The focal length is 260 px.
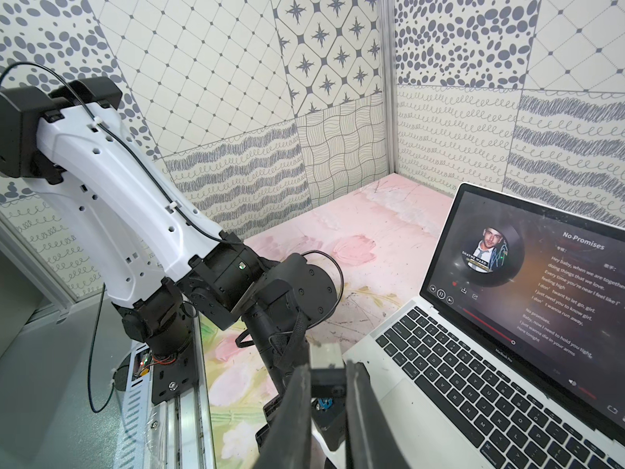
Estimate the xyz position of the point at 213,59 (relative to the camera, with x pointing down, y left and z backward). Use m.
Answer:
(-0.376, 0.227, -0.608)

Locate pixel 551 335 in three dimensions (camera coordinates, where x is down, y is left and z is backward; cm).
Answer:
(12.0, -30.7, -32.1)

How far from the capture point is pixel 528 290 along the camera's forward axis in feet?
1.119

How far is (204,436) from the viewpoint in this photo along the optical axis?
15.30 inches

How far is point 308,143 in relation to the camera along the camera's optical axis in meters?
0.791

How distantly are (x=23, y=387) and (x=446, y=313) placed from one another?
0.783 metres

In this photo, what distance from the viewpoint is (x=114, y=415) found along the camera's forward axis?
1.450 ft

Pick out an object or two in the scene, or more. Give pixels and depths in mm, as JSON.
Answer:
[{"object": "wireless mouse receiver", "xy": [327, 375], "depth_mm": 89}]

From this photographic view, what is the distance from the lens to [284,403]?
0.077 meters

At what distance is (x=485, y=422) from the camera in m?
0.316

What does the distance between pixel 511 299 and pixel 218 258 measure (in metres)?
0.396

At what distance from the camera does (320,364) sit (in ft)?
0.299

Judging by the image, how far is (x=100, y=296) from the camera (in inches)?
27.26

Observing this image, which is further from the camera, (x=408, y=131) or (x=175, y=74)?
(x=408, y=131)

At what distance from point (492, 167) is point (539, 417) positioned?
1.652 ft

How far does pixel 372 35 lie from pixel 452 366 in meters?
0.804

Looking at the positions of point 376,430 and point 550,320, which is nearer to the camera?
point 376,430
